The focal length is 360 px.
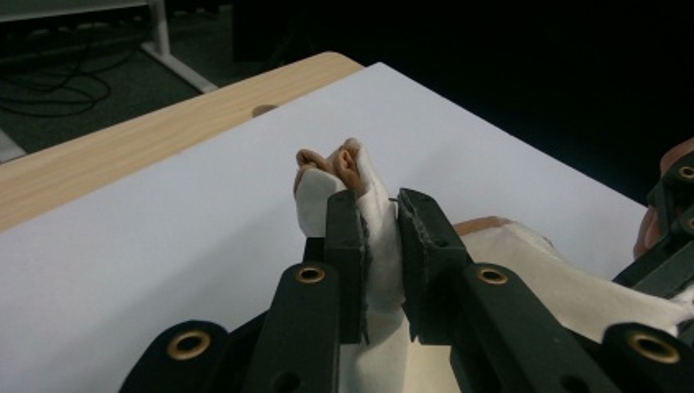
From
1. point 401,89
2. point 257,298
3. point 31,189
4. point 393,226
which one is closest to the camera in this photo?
point 393,226

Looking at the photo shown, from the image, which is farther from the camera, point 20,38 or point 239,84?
point 20,38

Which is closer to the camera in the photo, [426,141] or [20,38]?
[426,141]

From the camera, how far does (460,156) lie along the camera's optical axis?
481 mm

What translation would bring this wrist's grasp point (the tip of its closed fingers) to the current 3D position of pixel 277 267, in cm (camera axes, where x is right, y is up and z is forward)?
(-6.8, -5.2, 18.6)

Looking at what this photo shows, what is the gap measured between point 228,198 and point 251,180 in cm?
3.3

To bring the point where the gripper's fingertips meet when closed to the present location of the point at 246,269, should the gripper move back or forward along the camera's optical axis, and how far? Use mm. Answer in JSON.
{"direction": "forward", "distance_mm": 177}

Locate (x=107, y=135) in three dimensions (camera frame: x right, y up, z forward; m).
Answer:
(-0.259, 0.067, 0.380)

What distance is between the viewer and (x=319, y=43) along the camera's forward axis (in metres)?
1.390

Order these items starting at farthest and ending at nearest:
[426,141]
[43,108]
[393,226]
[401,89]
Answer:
[43,108] → [401,89] → [426,141] → [393,226]

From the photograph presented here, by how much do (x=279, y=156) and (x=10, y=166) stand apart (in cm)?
24.5

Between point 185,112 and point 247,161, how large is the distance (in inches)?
5.24

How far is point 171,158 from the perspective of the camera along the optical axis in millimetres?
354

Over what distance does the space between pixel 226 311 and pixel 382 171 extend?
23.4cm

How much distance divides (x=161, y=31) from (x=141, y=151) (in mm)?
1530

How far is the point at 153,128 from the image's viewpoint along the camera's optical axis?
16.00 inches

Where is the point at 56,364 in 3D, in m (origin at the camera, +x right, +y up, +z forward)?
(-0.179, -0.103, 0.217)

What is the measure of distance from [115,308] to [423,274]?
0.836ft

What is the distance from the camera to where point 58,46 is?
152.5cm

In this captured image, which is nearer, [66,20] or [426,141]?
[426,141]

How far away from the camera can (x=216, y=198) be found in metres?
0.333

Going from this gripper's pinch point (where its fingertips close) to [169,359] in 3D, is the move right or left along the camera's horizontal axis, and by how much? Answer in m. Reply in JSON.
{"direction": "left", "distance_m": 0.035}

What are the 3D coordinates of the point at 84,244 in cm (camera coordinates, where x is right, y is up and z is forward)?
(-20.3, -3.7, 27.2)

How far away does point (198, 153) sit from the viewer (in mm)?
368

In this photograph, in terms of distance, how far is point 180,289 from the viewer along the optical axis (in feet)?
0.875

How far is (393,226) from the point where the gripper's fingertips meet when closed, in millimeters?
15

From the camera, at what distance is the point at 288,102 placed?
47.0cm
